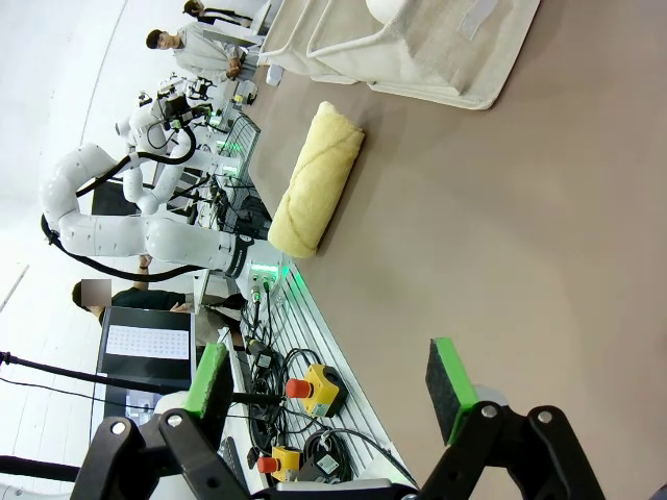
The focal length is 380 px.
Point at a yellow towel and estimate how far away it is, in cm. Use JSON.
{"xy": [325, 161], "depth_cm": 51.0}
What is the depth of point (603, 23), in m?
0.213
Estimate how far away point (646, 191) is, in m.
0.183
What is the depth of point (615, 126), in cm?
20.7
